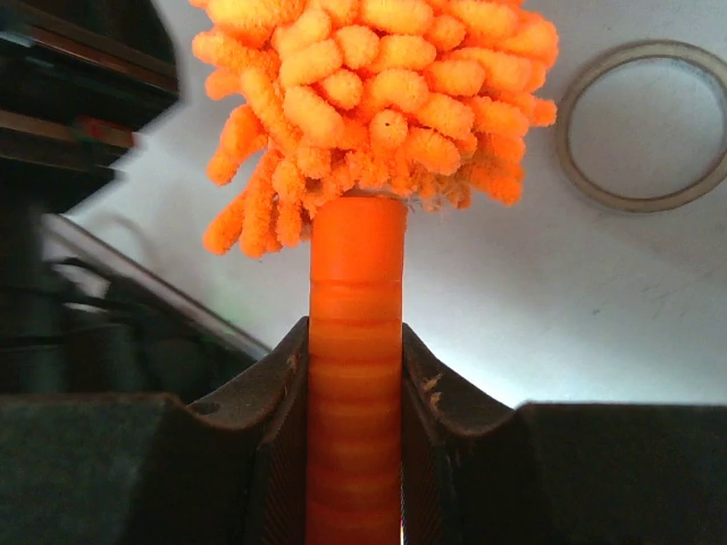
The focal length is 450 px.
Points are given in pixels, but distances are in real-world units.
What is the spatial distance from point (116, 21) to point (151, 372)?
188mm

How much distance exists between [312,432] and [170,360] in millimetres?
210

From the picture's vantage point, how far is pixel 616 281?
0.833ft

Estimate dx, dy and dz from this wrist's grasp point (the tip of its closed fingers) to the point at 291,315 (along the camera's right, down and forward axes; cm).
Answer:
(-4.8, 0.9, 16.4)

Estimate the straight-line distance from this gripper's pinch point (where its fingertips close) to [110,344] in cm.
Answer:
14.3

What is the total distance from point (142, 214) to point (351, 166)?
300 millimetres

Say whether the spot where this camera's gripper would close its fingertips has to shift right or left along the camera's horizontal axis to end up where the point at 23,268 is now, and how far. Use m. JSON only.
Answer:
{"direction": "left", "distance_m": 0.107}

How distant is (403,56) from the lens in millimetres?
99

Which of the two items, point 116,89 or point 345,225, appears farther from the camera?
point 116,89

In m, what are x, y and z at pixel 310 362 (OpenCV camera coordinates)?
(-0.012, 0.021, 0.109)

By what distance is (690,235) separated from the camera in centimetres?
24.3

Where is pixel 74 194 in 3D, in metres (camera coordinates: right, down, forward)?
(-0.113, -0.032, 0.175)

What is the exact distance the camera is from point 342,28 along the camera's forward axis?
99 mm

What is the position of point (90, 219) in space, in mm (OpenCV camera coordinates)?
(-224, -48, 368)

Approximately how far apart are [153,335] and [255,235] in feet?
0.838

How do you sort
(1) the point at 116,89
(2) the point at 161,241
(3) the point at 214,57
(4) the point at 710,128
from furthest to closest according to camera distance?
(2) the point at 161,241
(4) the point at 710,128
(1) the point at 116,89
(3) the point at 214,57

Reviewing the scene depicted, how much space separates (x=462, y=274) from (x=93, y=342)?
204 millimetres

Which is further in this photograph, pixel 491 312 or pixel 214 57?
pixel 491 312

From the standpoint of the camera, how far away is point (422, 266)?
0.940 feet

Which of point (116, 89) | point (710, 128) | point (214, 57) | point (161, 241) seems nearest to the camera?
point (214, 57)

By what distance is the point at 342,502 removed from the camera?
10.8 centimetres

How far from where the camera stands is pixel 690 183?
24.3cm

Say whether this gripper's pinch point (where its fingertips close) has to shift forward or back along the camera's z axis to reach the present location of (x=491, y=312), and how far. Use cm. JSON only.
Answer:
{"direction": "forward", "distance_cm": 12.5}

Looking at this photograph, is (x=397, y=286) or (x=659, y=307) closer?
(x=397, y=286)

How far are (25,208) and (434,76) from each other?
0.139 m

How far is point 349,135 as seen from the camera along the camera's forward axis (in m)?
0.101

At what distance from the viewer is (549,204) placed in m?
0.264
